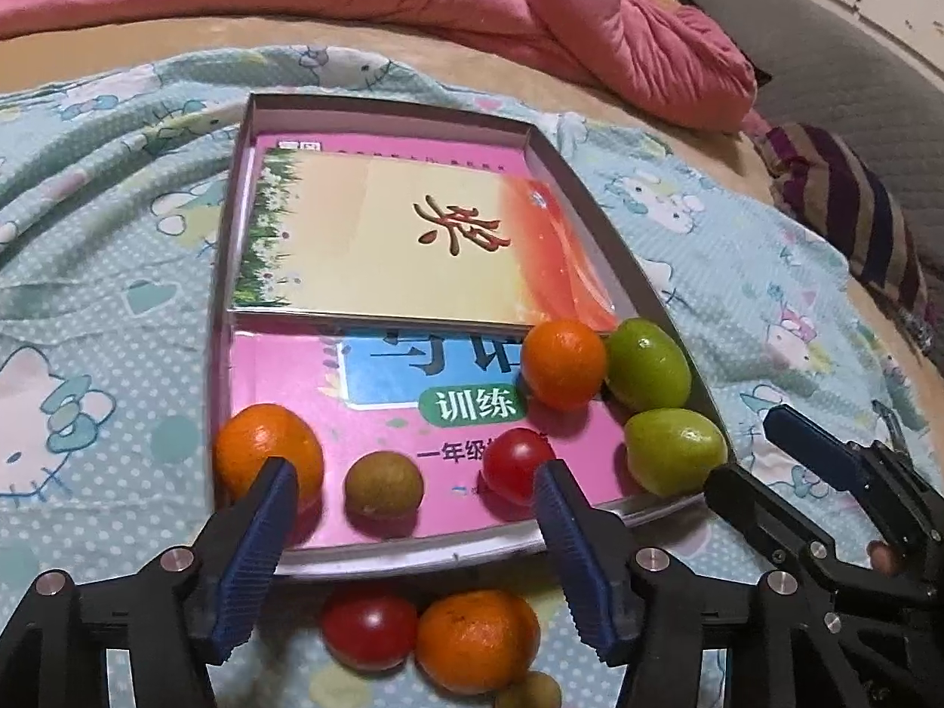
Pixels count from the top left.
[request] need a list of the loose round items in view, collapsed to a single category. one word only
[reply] Fruit
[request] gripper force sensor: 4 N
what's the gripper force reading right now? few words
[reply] 4 N
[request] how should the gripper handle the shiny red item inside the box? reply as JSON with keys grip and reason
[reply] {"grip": "gentle, low force", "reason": "it looks soft-skinned and could bruise or split"}
[request] the brown kiwi @ (383,484) broader than 0.01 meters
(yes/no)
[reply] Yes.
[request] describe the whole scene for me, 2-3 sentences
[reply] A shallow open box holding pink printed material and a cream-and-orange booklet sits on a pale blue cartoon-cat cloth. Orange, red, green and brown round produce is spread inside the box and just in front of it. Dark gripper fingers reach in from the bottom, and a pink quilted fabric lies at the back.
